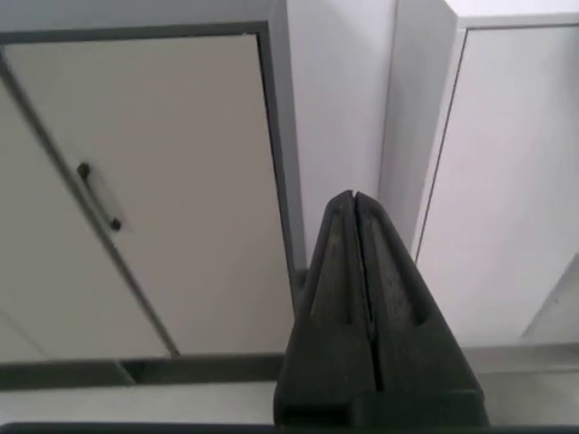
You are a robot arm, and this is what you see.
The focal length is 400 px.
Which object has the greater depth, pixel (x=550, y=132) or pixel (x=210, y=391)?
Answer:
pixel (x=210, y=391)
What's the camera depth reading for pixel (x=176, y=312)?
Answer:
0.689m
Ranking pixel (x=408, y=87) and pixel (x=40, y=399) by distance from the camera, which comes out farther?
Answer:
pixel (x=40, y=399)
